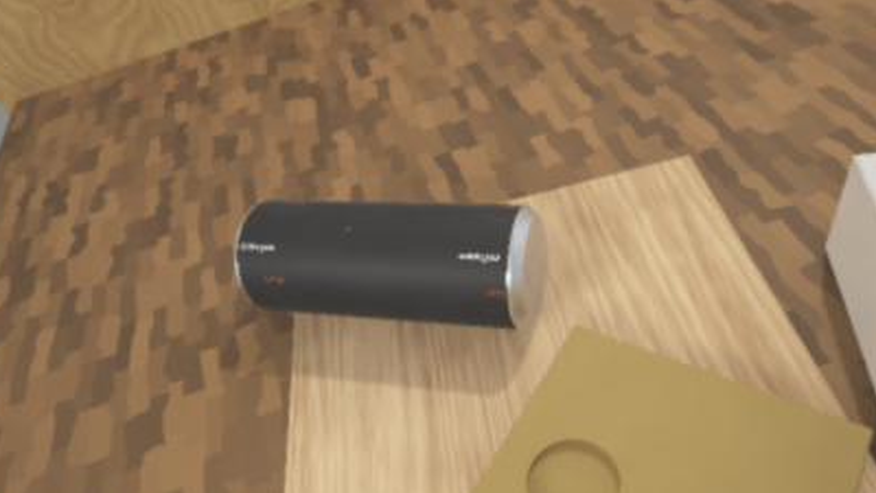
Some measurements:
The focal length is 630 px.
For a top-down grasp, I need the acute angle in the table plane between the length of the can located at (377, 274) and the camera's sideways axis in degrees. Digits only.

17

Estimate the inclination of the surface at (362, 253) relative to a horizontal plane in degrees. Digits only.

35

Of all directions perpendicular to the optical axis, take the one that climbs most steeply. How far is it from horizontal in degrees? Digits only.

47

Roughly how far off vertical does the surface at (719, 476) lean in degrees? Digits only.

90

